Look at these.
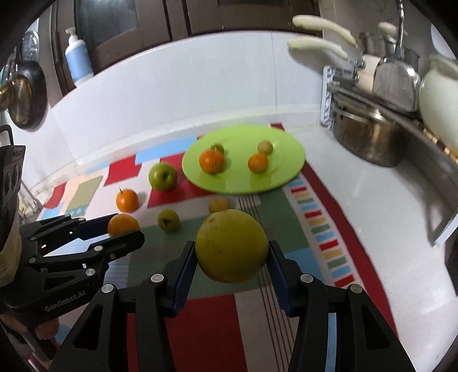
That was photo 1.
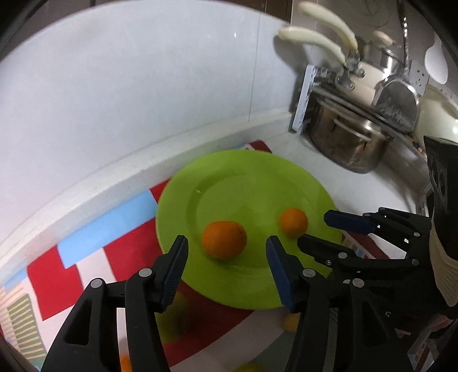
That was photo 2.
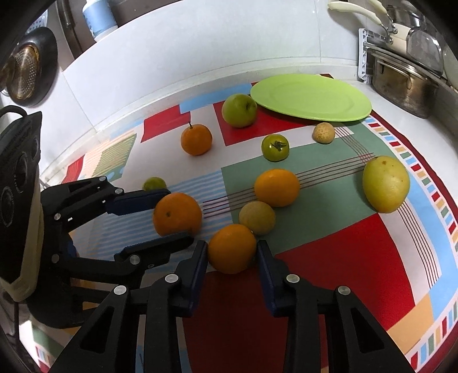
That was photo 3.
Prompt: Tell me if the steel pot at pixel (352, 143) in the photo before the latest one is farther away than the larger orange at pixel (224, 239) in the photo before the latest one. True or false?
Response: true

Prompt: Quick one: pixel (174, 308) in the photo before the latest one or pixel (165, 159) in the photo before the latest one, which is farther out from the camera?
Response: pixel (165, 159) in the photo before the latest one

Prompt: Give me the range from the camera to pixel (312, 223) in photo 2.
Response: about 19.6 centimeters

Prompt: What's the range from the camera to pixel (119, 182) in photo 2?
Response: about 18.3 centimeters

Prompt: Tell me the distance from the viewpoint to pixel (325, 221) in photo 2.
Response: about 16.9 centimeters

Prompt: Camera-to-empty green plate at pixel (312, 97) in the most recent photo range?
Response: about 25.6 centimeters

